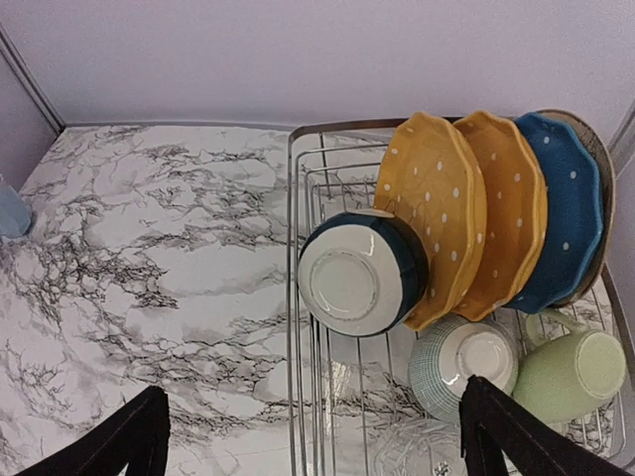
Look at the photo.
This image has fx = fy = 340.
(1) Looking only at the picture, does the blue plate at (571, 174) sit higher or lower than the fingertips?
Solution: In the picture, the blue plate at (571, 174) appears higher than the fingertips.
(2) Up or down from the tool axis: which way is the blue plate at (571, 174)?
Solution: To aim directly at the blue plate at (571, 174), the end effector must shift, in its own frame, up.
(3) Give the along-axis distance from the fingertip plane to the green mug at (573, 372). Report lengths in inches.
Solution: 2.5 in.
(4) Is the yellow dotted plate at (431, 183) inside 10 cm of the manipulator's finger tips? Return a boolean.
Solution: false
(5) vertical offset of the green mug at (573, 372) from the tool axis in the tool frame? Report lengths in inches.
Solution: In the gripper frame, the vertical correction needed to align with the green mug at (573, 372) is 3.5 in down.
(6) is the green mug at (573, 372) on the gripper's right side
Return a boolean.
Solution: true
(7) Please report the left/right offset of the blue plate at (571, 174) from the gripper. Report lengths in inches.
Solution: 9.1 in right, approximately.
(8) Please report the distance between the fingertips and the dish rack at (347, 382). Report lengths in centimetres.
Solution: The fingertips are 25.9 cm from the dish rack at (347, 382).
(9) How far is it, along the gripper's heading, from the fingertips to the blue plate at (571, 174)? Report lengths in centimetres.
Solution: Around 17.4 cm to go.
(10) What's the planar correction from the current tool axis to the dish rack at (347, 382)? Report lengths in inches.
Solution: In gripper coordinates, pointing the fingers straight at the dish rack at (347, 382) calls for a shift of 1.5 in right and 7.6 in down.
